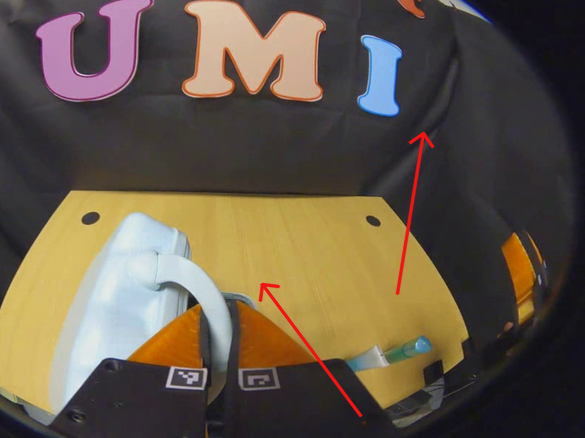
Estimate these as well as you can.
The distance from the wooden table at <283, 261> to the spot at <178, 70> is 54.2 centimeters.
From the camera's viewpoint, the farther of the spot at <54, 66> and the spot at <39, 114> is the spot at <39, 114>.
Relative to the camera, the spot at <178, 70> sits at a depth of 37.0 centimeters.
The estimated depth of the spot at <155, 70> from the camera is 34.9 centimeters.
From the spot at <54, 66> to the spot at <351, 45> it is 74.5 centimeters.
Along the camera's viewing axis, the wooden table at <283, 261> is 52.3 centimeters out.
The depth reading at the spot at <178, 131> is 48.3 centimeters.
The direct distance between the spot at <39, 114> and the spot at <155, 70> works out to 35.4 centimeters.
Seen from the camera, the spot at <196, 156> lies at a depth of 55.3 centimeters.
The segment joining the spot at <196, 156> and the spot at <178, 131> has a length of 9.2 centimeters.
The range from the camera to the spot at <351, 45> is 44.1 centimeters.
